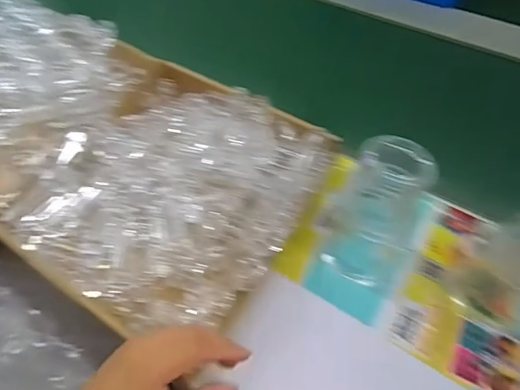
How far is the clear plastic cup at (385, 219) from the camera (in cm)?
41.5
